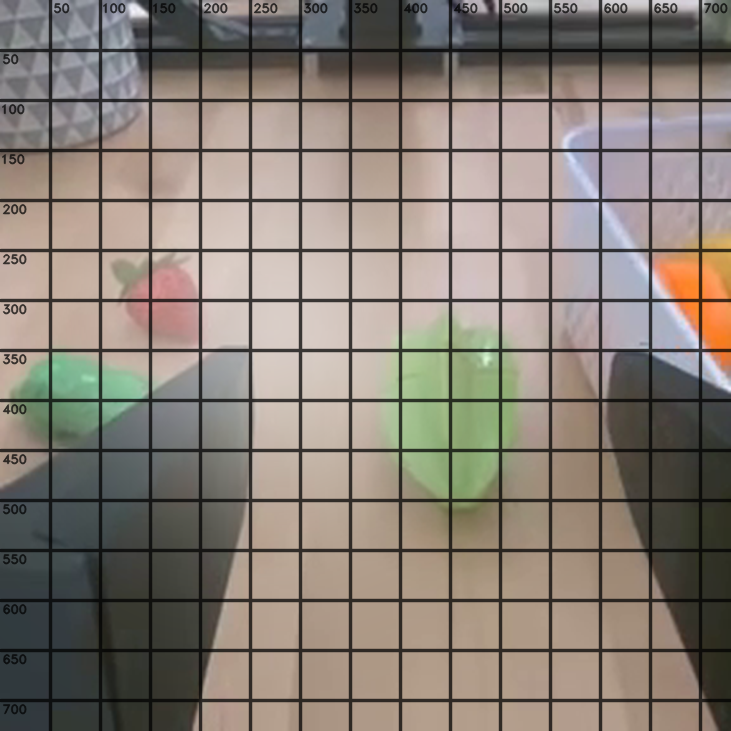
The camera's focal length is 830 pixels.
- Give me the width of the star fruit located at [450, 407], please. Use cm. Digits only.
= 4.7
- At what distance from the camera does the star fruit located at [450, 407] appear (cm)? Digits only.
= 28.2
